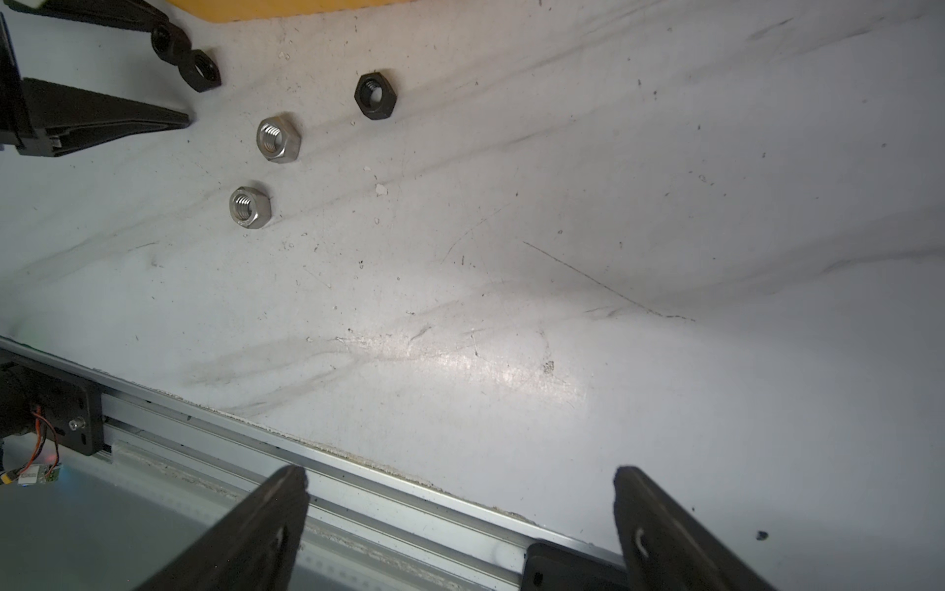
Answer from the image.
From the camera's view, is it false that the small black hexagonal metal nut at <169, 38> is to the right of the gripper? Answer: Yes.
With the camera turning rightward, would whatever is at the centre of the current view leave the shot later or earlier than the silver-grey nut at <277, 136>? Answer: Later.
